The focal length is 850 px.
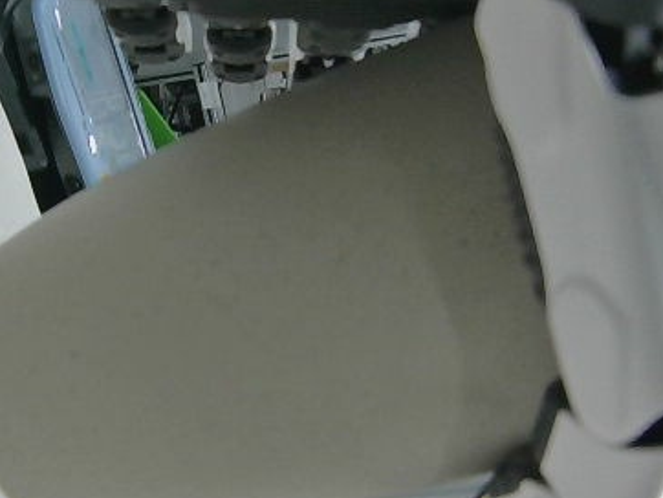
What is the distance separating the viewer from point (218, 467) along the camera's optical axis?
12.0 cm

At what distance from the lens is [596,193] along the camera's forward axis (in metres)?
0.079

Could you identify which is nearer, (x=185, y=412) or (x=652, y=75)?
(x=652, y=75)

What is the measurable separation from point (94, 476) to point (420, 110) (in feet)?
0.240

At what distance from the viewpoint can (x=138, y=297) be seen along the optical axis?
0.389 ft

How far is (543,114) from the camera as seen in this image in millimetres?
82

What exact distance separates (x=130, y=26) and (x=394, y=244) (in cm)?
7.2

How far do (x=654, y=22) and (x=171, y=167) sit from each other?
0.238 ft

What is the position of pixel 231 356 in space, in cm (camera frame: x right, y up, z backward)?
(-1.3, -1.4, -11.4)

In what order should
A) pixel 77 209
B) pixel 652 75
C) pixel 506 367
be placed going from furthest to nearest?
pixel 77 209 → pixel 506 367 → pixel 652 75

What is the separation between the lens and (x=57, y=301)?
4.89 inches

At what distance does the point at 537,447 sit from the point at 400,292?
0.024m

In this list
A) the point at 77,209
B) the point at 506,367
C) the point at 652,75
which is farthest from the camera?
the point at 77,209

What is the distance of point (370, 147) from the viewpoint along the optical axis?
11.0 centimetres

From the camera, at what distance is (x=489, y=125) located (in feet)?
0.348

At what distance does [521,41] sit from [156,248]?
0.195ft

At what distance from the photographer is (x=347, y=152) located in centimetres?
11.1

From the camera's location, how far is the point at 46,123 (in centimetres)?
66.3

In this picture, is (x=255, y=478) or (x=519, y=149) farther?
(x=255, y=478)

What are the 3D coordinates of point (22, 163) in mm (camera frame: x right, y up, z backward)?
(-217, 60, -577)

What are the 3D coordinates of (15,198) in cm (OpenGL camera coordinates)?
(-21.4, 3.4, -55.5)

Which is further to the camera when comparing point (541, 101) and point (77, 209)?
point (77, 209)
